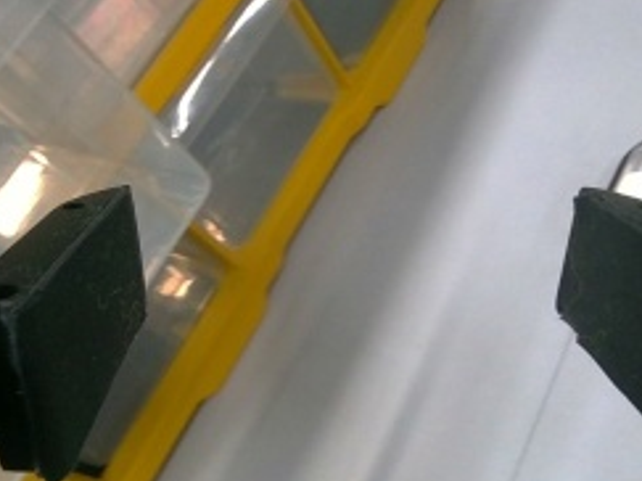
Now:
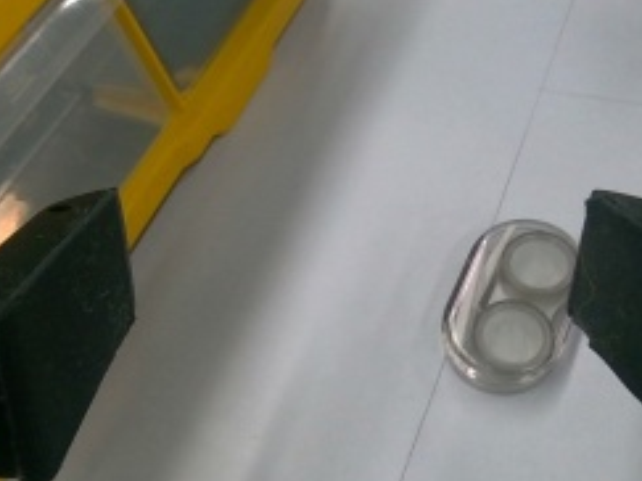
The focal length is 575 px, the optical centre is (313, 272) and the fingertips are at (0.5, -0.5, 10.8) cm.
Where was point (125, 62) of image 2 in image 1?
[301, 52]
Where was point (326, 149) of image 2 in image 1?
[478, 103]
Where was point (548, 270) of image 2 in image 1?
out of view
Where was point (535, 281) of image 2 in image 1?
out of view
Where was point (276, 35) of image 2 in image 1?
[428, 13]
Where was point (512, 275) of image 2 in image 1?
out of view
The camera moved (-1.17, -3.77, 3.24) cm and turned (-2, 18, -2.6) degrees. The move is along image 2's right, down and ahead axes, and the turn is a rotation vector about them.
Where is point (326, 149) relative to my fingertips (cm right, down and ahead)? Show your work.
In image 1: (478, 103)
Lens distortion: small
Corrected for the turn = (478, 103) rotated by (2, -18, 2.6) degrees = (301, 92)
Parallax in y = 92 - 149 = -57 px
Pixels from centre = 92 - 272 = -180 px
Depth = (focal length * move down - pixels from centre * move ahead) / parallax = (575 * (-3.77) - (-180) * 3.24) / (-57) = (-2167.75 - (-583.2)) / (-57) = -1584.55 / (-57) = 27.8 cm
Right of the camera = (x - centre x) * depth / focal length = (326 - 313) * 27.8 / 575 = 0.6 cm
Down from the camera = (y - centre y) * depth / focal length = (149 - 272) * 27.8 / 575 = -5.9 cm
Offset = (right, down, depth) - fingertips = (0.6, -5.9, 27.8) - (0.5, -0.5, 10.8) = (0.1, -5.4, 17.0) cm
Between the fingers? no
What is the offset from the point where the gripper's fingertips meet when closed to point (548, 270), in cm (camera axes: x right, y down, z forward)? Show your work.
In image 1: out of view, so can't triangulate
Depth by eye ~ 20.3 cm
Right of the camera = (x - centre x) * depth / focal length = (548 - 313) * 20.3 / 575 = 8.3 cm
Down from the camera = (y - centre y) * depth / focal length = (270 - 272) * 20.3 / 575 = -0.1 cm
Offset = (right, down, depth) - fingertips = (8.3, -0.1, 20.3) - (0.5, -0.5, 10.8) = (7.8, 0.4, 9.5) cm
Between the fingers? no
